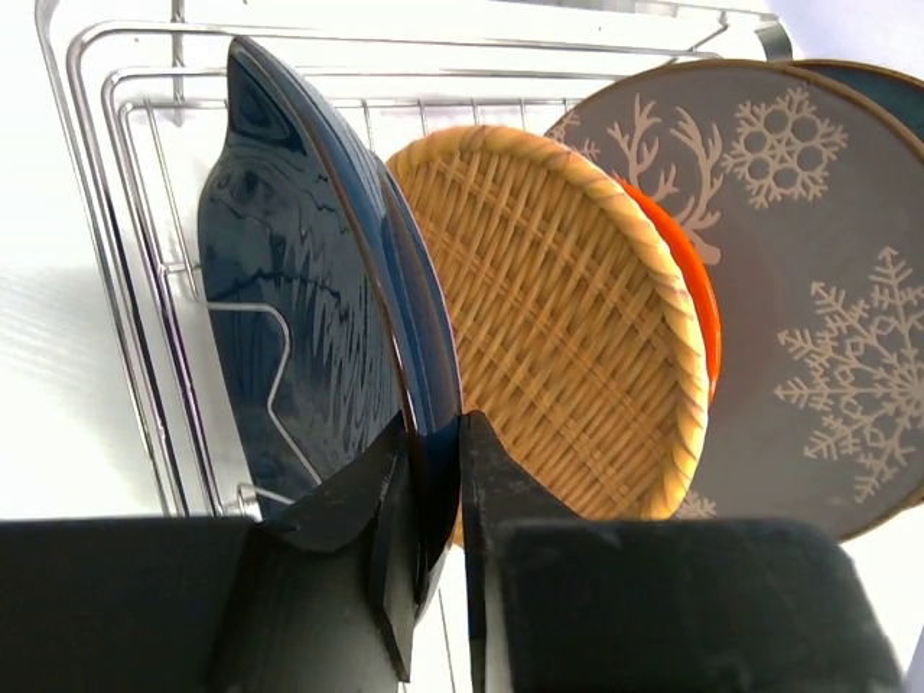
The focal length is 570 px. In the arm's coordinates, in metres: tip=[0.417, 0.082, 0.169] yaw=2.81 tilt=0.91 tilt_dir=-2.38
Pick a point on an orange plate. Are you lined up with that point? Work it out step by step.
Orange plate: at (713, 340)
Spot straight below the gripper: (300, 360)
Gap right in the picture ~ 0.122 m
Gap up in the picture ~ 0.014 m
Picture right, in the arm's axes = (cos(yaw), sin(yaw)) = (cos(2.81), sin(2.81)) = (-0.946, 0.326)
Picture up, in the arm's axes = (-sin(yaw), cos(yaw)) = (-0.326, -0.946)
Move = gap right * picture right + gap up * picture up = 0.122 * (-0.946, 0.326) + 0.014 * (-0.326, -0.946) = (-0.120, 0.027) m
Target = tip + move = (0.417, 0.082) + (-0.120, 0.027) = (0.297, 0.109) m
Distance to move = sqrt((-0.120)**2 + 0.027**2) = 0.123 m
Lined up (within 0.02 m)? 0.123 >= 0.02, so no
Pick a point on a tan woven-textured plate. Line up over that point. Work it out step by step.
Tan woven-textured plate: at (579, 338)
Spot straight below the gripper: (300, 360)
Gap right in the picture ~ 0.061 m
Gap up in the picture ~ 0.016 m
Picture right, in the arm's axes = (cos(yaw), sin(yaw)) = (cos(2.81), sin(2.81)) = (-0.946, 0.326)
Picture up, in the arm's axes = (-sin(yaw), cos(yaw)) = (-0.326, -0.946)
Move = gap right * picture right + gap up * picture up = 0.061 * (-0.946, 0.326) + 0.016 * (-0.326, -0.946) = (-0.063, 0.005) m
Target = tip + move = (0.417, 0.082) + (-0.063, 0.005) = (0.354, 0.087) m
Distance to move = sqrt((-0.063)**2 + 0.005**2) = 0.063 m
Lined up to begin with (within 0.02 m)? 0.063 >= 0.02, so no
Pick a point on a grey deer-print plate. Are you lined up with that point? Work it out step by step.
Grey deer-print plate: at (787, 176)
Spot straight below the gripper: (300, 360)
Gap right in the picture ~ 0.141 m
Gap up in the picture ~ 0.074 m
Picture right, in the arm's axes = (cos(yaw), sin(yaw)) = (cos(2.81), sin(2.81)) = (-0.946, 0.326)
Picture up, in the arm's axes = (-sin(yaw), cos(yaw)) = (-0.326, -0.946)
Move = gap right * picture right + gap up * picture up = 0.141 * (-0.946, 0.326) + 0.074 * (-0.326, -0.946) = (-0.158, -0.024) m
Target = tip + move = (0.417, 0.082) + (-0.158, -0.024) = (0.259, 0.058) m
Distance to move = sqrt((-0.158)**2 + (-0.024)**2) = 0.160 m
Lined up (within 0.02 m)? 0.160 >= 0.02, so no
